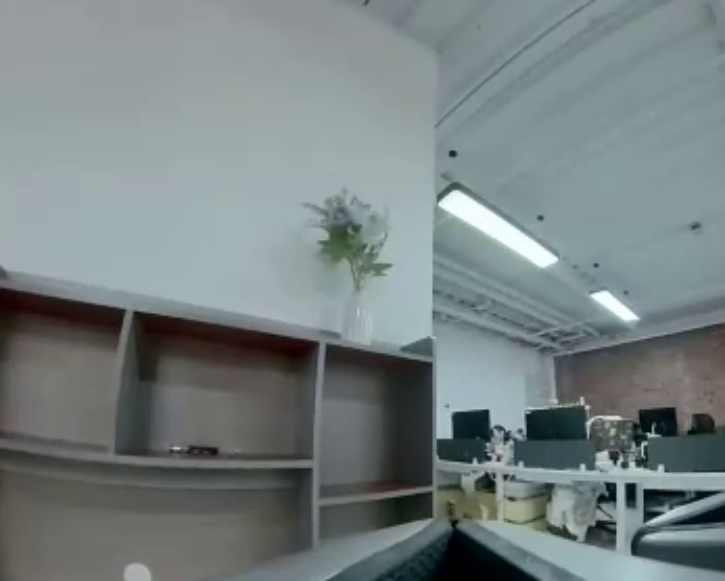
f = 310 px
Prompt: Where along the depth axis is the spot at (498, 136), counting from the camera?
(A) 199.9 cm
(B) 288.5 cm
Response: A

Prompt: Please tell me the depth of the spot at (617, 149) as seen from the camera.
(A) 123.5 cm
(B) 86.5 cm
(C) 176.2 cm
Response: C

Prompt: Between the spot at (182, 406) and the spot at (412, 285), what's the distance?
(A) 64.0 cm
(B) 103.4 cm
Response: A

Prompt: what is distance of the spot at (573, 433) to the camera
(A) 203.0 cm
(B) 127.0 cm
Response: A

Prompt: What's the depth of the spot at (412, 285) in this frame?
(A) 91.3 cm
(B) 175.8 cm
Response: A

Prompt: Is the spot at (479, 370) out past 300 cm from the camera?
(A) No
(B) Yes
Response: B

